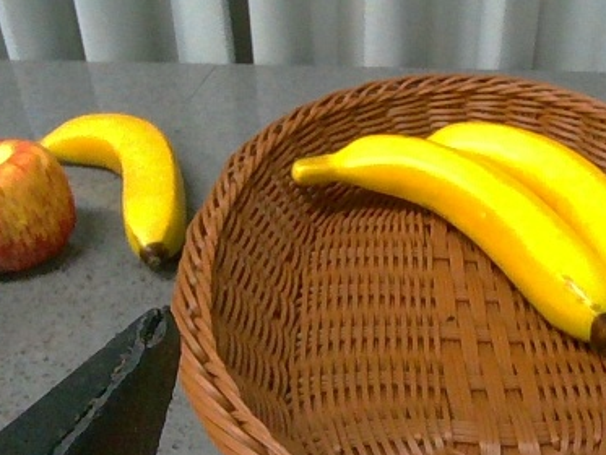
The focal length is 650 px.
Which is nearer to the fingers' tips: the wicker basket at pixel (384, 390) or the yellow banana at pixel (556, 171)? Nearer: the wicker basket
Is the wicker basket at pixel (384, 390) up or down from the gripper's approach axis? Down
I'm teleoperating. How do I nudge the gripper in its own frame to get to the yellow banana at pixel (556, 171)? Right 9.6 cm / down 10.9 cm / forward 23.9 cm
